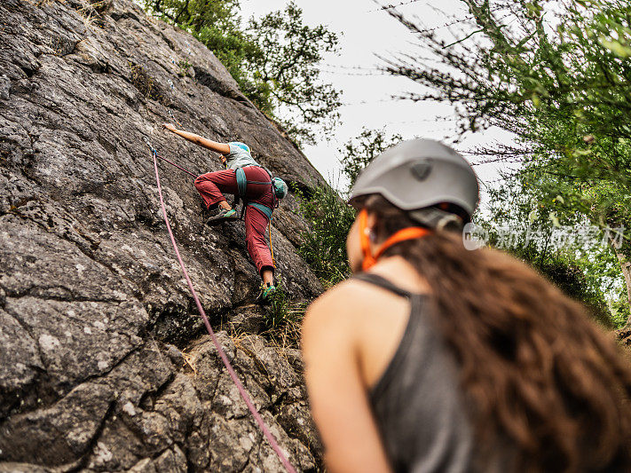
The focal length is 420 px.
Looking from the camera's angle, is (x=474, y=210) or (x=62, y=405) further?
(x=62, y=405)

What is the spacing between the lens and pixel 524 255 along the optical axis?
7.98 m

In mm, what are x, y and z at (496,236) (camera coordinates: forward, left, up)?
(6097, -2602, 0)

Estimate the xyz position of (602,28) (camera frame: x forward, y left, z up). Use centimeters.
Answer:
(241, -162, 117)

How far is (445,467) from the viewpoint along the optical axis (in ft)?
3.16

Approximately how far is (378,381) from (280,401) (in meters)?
3.26

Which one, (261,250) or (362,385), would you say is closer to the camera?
(362,385)

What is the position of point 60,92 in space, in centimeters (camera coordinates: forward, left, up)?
(500, 310, 175)

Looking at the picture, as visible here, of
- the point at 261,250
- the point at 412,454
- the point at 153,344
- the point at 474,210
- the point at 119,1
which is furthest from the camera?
the point at 119,1

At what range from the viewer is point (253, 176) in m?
5.65

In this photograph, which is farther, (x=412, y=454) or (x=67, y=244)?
(x=67, y=244)

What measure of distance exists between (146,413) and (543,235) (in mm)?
6804

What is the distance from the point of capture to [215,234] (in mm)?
5458

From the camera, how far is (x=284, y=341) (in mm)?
4906

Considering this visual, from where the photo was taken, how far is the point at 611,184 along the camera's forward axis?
3.40 m

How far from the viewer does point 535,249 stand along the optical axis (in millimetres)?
8189

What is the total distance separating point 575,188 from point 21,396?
421 centimetres

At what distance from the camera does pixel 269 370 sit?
13.8 ft

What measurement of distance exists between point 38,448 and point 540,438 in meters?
2.68

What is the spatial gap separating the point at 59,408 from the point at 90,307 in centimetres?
83

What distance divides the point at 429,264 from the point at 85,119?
5142 mm

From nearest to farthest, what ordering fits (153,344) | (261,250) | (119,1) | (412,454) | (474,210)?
(412,454), (474,210), (153,344), (261,250), (119,1)

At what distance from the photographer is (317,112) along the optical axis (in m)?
20.6
